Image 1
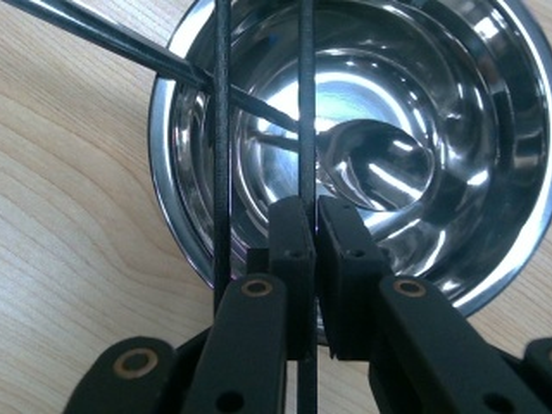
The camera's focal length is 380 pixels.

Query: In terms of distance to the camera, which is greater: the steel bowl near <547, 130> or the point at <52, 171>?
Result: Farther: the point at <52, 171>
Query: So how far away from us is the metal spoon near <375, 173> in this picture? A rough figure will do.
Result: Roughly 0.15m.
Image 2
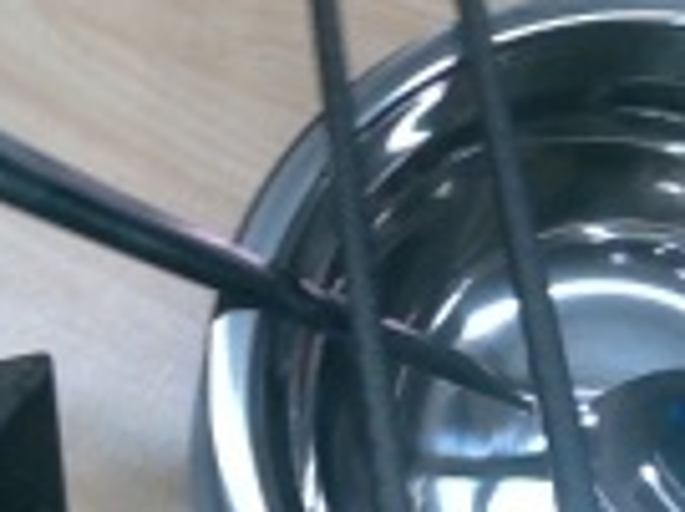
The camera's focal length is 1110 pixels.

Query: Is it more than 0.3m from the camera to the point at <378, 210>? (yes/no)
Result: No.
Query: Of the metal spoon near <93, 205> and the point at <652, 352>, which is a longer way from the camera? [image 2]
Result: The point at <652, 352> lies farther out.
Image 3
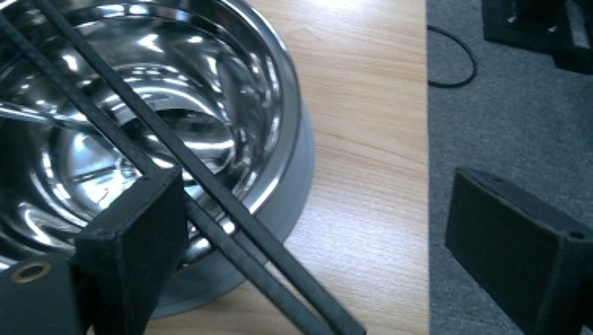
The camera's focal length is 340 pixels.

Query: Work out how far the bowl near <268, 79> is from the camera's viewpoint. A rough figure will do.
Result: It's about 0.14m away.
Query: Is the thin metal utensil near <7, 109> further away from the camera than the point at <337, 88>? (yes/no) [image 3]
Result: No.
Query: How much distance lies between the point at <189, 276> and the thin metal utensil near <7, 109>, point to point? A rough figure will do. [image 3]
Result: Just about 0.09m.
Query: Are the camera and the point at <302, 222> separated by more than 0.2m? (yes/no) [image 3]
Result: No.
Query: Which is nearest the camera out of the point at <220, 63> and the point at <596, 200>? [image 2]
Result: Should be the point at <596, 200>.
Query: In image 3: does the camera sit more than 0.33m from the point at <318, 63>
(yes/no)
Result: No.
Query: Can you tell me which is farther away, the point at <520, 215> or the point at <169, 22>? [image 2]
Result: My answer is the point at <169, 22>.
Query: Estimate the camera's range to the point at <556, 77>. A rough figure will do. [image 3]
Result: About 1.11m.
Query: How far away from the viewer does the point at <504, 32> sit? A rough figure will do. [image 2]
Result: About 0.18m.
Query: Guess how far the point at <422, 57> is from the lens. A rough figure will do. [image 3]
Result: That's 0.21m.
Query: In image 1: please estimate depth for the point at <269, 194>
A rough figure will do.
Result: About 0.16m from the camera.
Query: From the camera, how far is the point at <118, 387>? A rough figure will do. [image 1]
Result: The point at <118, 387> sits about 0.05m away.
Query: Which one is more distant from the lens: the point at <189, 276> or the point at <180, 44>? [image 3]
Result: The point at <180, 44>.
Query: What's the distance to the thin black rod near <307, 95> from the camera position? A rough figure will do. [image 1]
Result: Looks like 0.09m.
